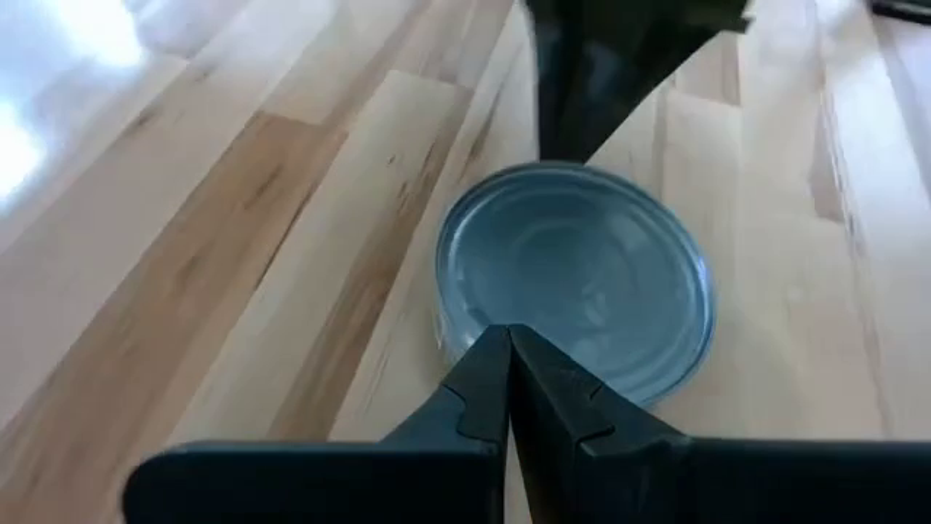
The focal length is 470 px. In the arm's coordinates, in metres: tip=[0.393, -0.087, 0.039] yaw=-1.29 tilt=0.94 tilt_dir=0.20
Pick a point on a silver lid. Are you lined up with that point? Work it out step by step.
Silver lid: at (570, 259)
Spot straight below the gripper: (485, 409)
Gap right in the picture: about 0.023 m
Gap up in the picture: about 0.038 m
Picture right, in the arm's axes = (cos(yaw), sin(yaw)) = (cos(-1.29), sin(-1.29)) = (0.277, -0.961)
Picture up, in the arm's axes = (-sin(yaw), cos(yaw)) = (0.961, 0.277)
Move = gap right * picture right + gap up * picture up = 0.023 * (0.277, -0.961) + 0.038 * (0.961, 0.277) = (0.043, -0.012) m
Goal = tip + move = (0.393, -0.087) + (0.043, -0.012) = (0.436, -0.099) m
Distance to move = sqrt(0.043^2 + (-0.012)^2) = 0.045 m
Lined up (within 0.02 m)? 0.045 >= 0.02, so no
